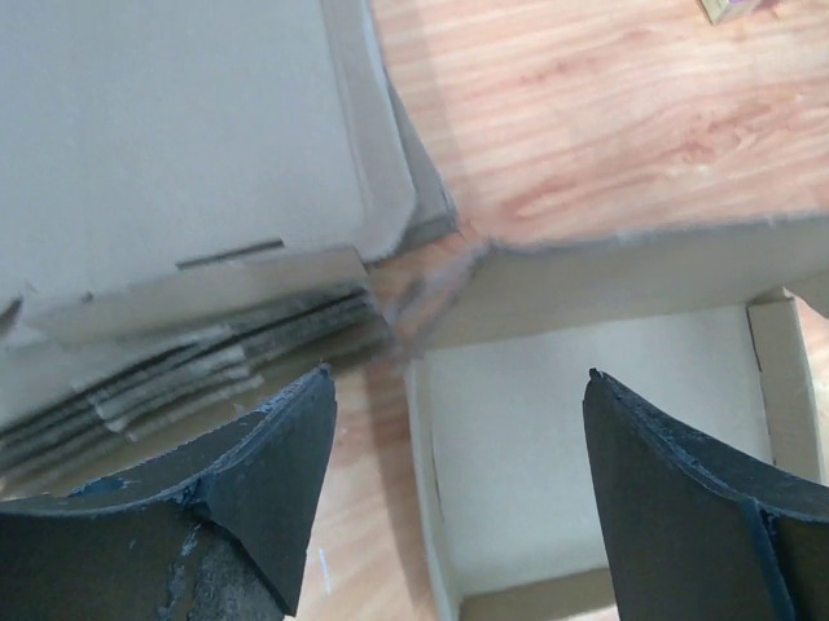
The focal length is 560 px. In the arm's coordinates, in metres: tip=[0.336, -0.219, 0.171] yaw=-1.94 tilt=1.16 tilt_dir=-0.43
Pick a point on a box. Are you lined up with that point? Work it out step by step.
Box: at (678, 320)
Where the gripper would land, going straight down: (422, 418)
Gap right in the image ≈ 0.149 m
Gap up in the image ≈ 0.061 m
Image right, in the arm's axes = (cos(yaw), sin(yaw)) = (cos(-1.94), sin(-1.94)) = (-0.361, -0.933)
Image up, in the arm's axes = (-sin(yaw), cos(yaw)) = (0.933, -0.361)
Move = gap right × image right + gap up × image up = 0.149 × (-0.361, -0.933) + 0.061 × (0.933, -0.361) = (0.003, -0.161) m
Target = tip + move = (0.336, -0.219) + (0.003, -0.161) = (0.339, -0.380) m
Distance to move = √(0.003² + (-0.161)²) = 0.161 m
Lined up (within 0.02 m)? 0.161 ≥ 0.02, so no
